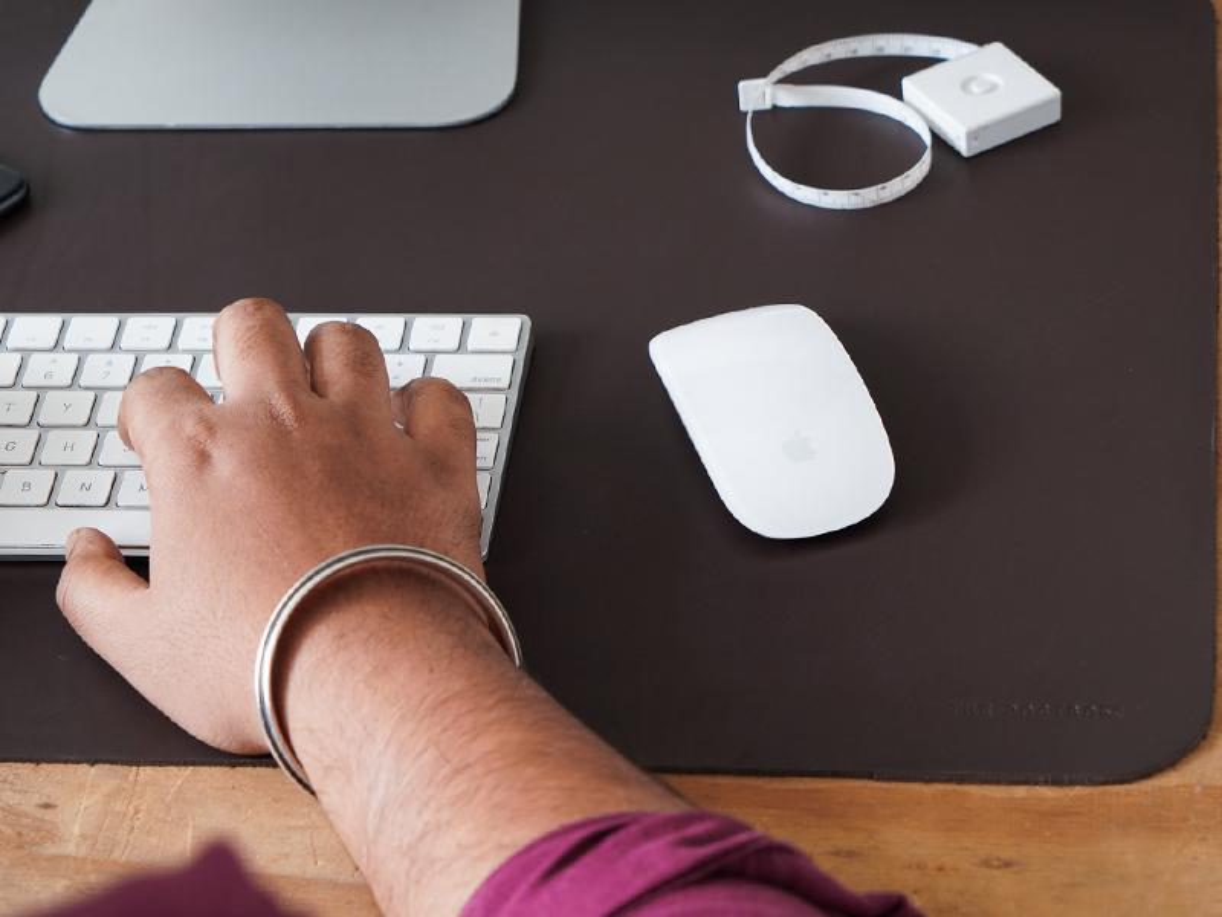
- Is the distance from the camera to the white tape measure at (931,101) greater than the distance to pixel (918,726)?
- yes
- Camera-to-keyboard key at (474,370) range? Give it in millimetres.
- around 754 millimetres
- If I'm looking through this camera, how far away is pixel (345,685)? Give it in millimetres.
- around 638 millimetres
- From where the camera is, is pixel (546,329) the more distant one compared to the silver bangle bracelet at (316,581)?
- yes
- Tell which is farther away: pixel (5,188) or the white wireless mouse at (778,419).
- pixel (5,188)
